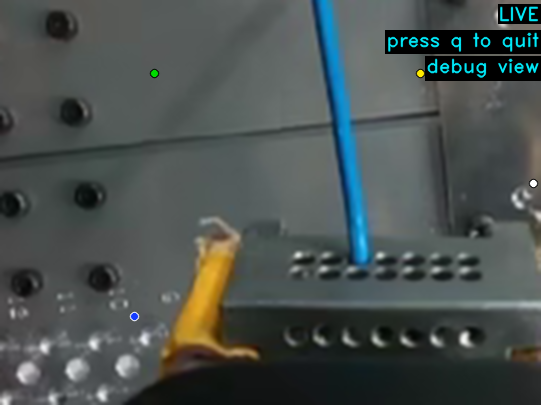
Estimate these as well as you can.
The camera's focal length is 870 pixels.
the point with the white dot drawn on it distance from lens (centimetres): 29.7
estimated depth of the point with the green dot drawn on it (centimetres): 32.2
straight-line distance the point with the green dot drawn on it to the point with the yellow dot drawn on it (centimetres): 9.5
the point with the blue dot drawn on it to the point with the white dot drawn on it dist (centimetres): 15.7
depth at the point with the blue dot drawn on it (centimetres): 33.9
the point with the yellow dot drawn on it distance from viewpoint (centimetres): 30.6
